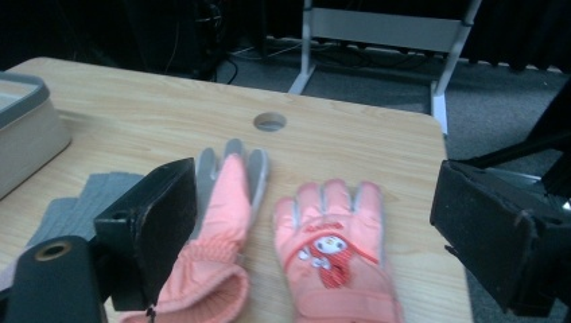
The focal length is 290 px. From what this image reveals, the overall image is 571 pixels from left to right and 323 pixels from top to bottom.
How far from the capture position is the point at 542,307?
6.4 cm

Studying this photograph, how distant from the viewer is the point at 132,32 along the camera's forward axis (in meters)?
1.340

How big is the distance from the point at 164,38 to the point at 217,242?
5.093 feet

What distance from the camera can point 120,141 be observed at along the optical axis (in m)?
0.412

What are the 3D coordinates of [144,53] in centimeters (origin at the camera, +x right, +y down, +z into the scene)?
(-69.5, -53.6, 144.3)

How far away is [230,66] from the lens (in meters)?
1.862

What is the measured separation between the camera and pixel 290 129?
429 mm

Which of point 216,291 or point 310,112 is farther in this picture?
point 310,112

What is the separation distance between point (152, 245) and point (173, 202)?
0.50 inches

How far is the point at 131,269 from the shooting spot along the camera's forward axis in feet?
0.208

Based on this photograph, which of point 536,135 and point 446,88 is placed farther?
point 446,88

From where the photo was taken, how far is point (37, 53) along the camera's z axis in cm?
124.4

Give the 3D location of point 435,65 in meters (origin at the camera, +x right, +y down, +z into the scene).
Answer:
(0.946, -0.603, 1.828)

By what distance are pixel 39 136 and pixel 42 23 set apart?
1.252m

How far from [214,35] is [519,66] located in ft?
6.060

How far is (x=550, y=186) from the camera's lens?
1051 millimetres

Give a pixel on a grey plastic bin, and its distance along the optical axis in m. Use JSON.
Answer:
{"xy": [26, 127], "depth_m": 0.341}

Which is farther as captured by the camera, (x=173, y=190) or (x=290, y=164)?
(x=290, y=164)
